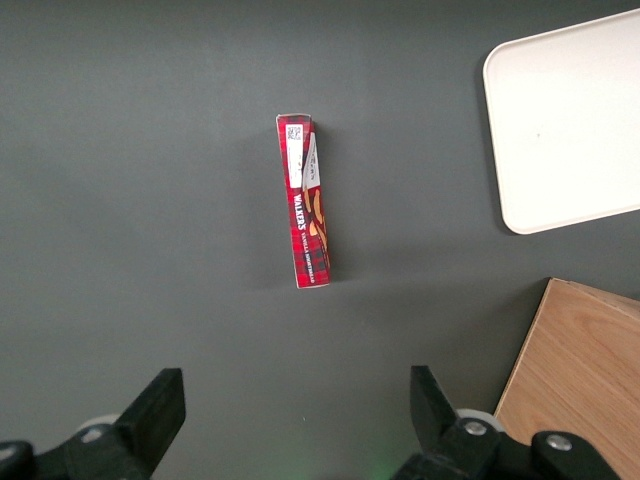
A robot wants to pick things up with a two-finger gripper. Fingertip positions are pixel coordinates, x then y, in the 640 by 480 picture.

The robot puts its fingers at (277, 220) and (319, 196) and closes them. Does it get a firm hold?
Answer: Yes

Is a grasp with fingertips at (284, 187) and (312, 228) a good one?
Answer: No

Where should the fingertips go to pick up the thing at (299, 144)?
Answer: [[281, 204], [317, 200]]

